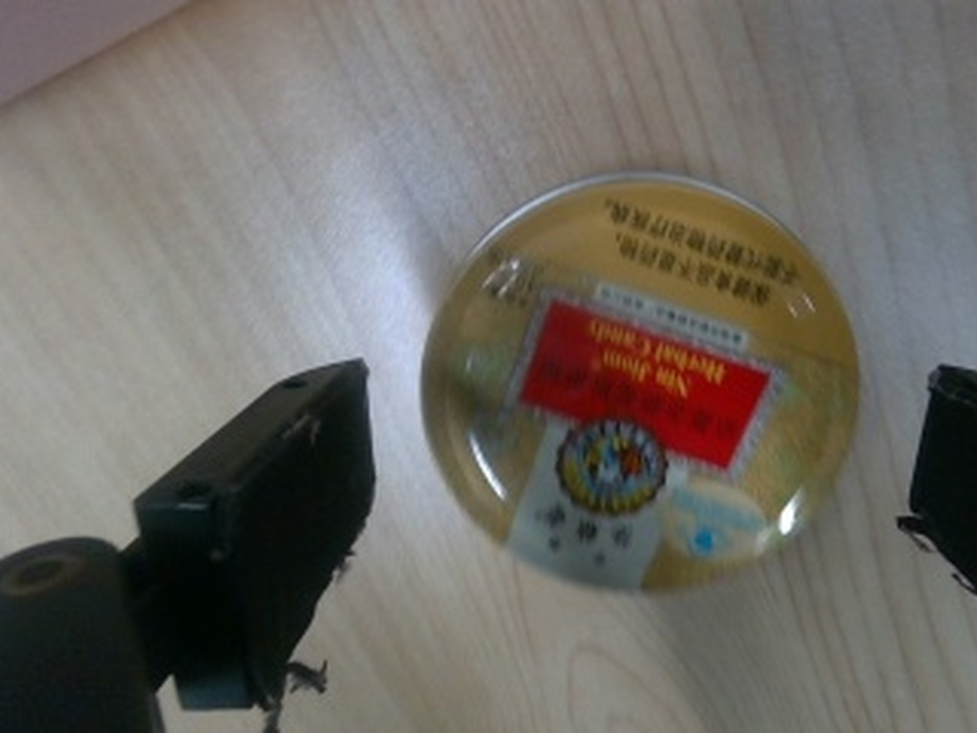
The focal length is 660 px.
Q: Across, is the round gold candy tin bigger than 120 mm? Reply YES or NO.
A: NO
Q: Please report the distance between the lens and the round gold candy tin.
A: ~121 mm
